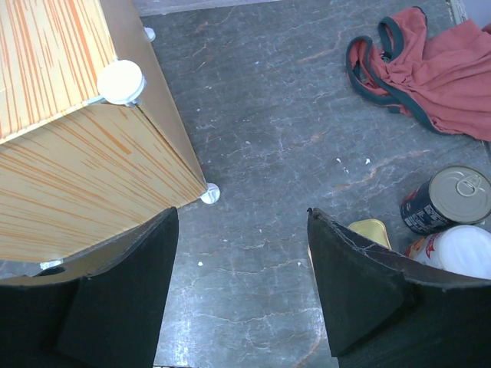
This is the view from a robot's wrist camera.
<question>For the quickest grab of the dark round can at (454, 197), should the gripper parked at the right or left edge of the picture be used?
(A) left
(B) right</question>
<answer>(B) right</answer>
<question>Starting at the middle of the photo, does the path to the dark round can at (454, 197) head away from or towards the left border?
(A) towards
(B) away from</question>
<answer>(B) away from</answer>
